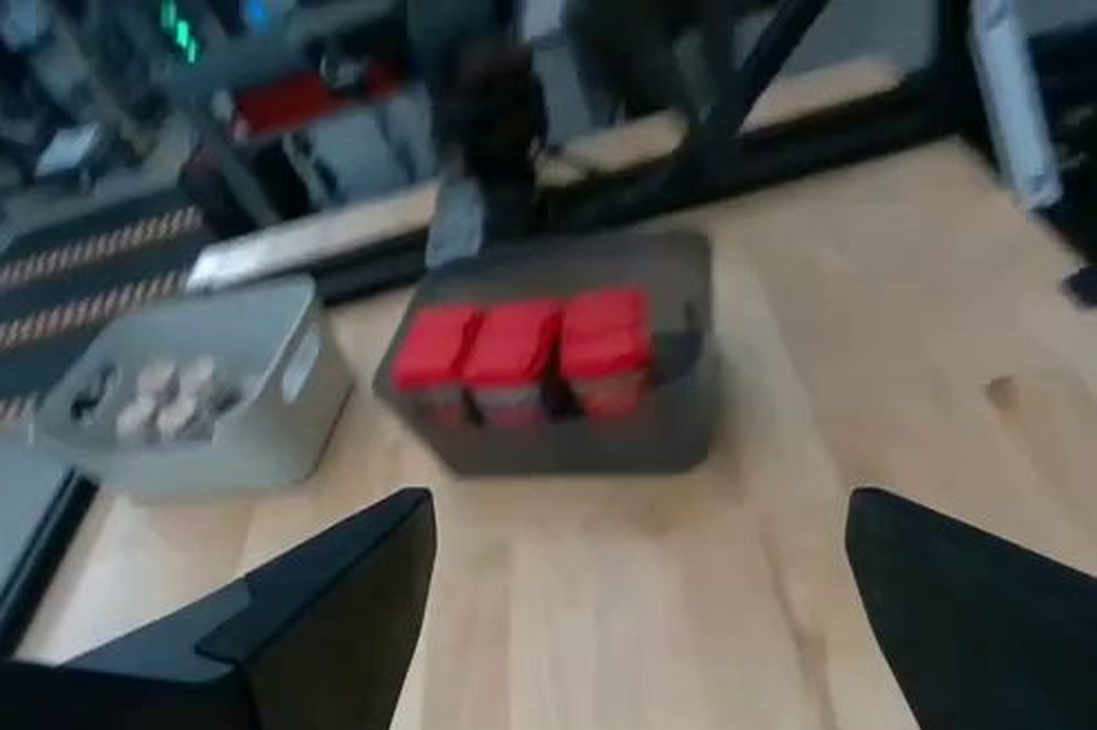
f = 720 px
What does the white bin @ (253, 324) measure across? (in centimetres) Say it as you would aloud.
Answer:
Twenty-two centimetres
